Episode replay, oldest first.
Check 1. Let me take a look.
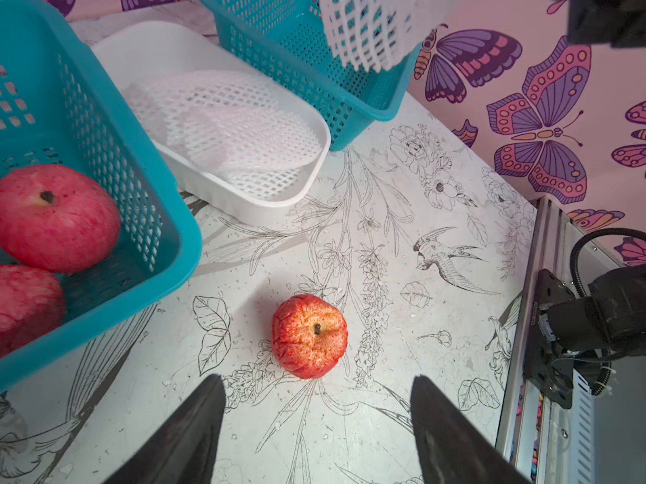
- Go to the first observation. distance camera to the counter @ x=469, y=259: 16.8 inches
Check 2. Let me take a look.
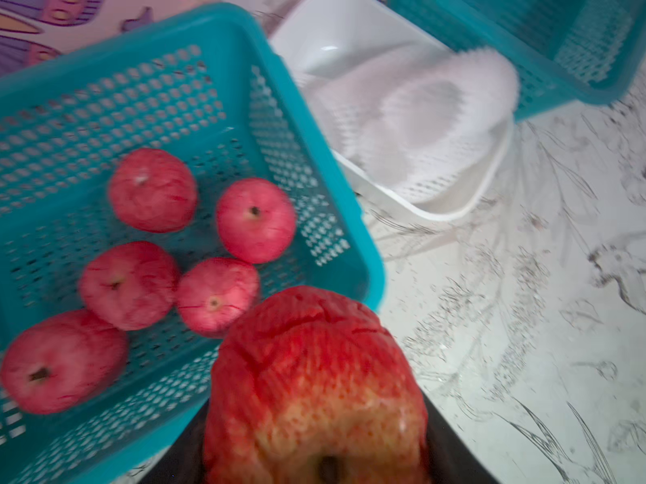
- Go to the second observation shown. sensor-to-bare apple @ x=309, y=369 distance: 2.4 inches
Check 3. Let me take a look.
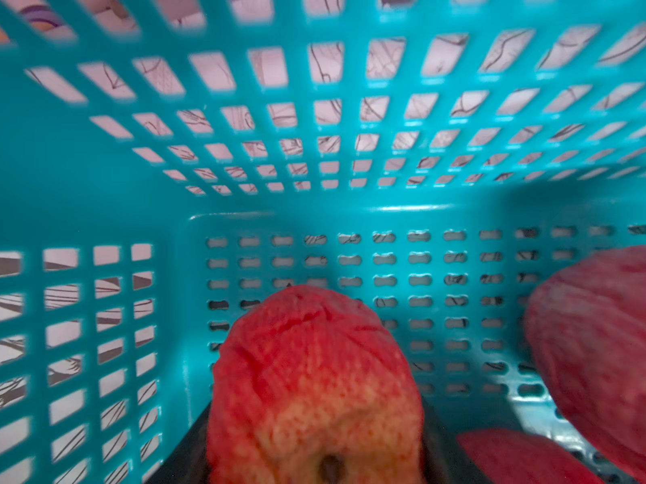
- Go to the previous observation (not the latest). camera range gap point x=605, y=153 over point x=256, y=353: 11.3 inches
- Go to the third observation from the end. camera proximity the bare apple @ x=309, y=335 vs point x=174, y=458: point x=174, y=458
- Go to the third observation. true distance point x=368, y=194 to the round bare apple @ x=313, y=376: 2.8 inches
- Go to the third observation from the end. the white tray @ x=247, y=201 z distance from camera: 9.9 inches
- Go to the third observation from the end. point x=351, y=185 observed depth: 15.7 inches
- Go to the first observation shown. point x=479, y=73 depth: 21.0 inches
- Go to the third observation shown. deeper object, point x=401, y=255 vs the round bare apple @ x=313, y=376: point x=401, y=255
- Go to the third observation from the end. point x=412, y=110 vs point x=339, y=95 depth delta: 9.6 inches
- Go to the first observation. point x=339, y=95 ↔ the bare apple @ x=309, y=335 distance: 9.6 inches
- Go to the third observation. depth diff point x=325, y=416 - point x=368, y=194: -2.2 inches
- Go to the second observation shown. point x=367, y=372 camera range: 2.4 inches
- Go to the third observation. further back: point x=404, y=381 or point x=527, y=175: point x=527, y=175
